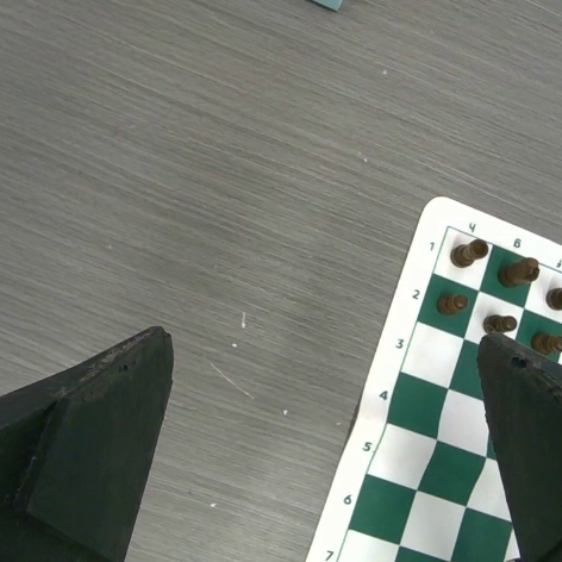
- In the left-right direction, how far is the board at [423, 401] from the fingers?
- 2.6 in right
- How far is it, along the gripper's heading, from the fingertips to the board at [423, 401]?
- Roughly 3.2 in
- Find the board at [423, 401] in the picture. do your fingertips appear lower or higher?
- Higher
